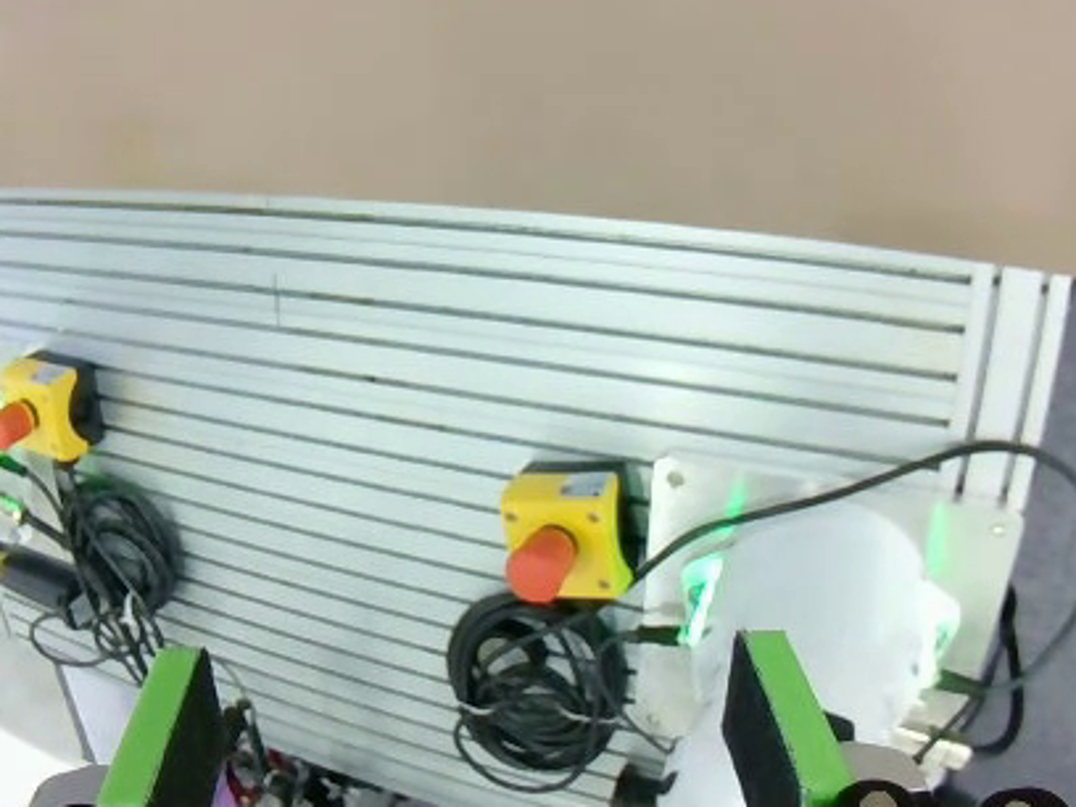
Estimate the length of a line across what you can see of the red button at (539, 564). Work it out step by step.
Real size ≈ 4.8 cm
Endpoints: (522, 596), (559, 529)
Size in the image = √((559 − 522)² + (596 − 529)²) = 77 px
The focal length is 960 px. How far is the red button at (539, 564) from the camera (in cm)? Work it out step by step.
Depth = focal length × real size ÷ size in the image = 960 × 4.8 ÷ 77 = 59.8 cm
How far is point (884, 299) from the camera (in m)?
0.52
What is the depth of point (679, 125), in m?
0.40
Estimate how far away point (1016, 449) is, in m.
0.51
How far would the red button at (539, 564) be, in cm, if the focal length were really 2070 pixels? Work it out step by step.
Depth = focal length × real size ÷ size in the image = 2070 × 4.8 ÷ 77 = 129.0 cm
